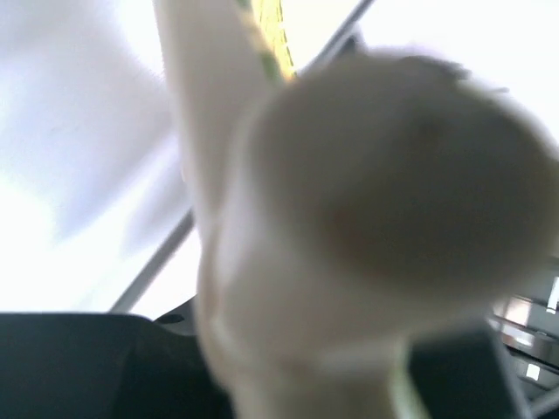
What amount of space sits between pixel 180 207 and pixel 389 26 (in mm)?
517

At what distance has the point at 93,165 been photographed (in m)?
0.238

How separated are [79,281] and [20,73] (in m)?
0.143

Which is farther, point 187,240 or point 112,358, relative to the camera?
point 187,240

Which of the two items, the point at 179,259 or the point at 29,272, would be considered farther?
the point at 179,259

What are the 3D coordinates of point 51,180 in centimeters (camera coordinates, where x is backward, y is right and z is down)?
(-21.9, -14.7, -2.1)

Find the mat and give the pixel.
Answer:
(272, 26)

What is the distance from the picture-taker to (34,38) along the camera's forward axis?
7.59 inches

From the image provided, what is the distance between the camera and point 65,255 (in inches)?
9.41

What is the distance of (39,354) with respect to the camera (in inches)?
1.25

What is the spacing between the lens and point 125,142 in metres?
0.254

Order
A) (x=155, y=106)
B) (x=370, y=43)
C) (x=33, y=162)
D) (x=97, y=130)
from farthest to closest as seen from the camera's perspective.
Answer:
(x=370, y=43)
(x=155, y=106)
(x=97, y=130)
(x=33, y=162)

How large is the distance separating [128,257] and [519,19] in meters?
0.675

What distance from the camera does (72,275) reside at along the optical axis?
24.7 cm

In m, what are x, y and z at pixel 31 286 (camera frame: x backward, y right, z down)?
(-0.225, -0.165, 0.049)

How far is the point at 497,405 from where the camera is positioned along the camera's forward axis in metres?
0.030

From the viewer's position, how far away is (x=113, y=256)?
0.887ft

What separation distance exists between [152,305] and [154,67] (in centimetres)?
20.2
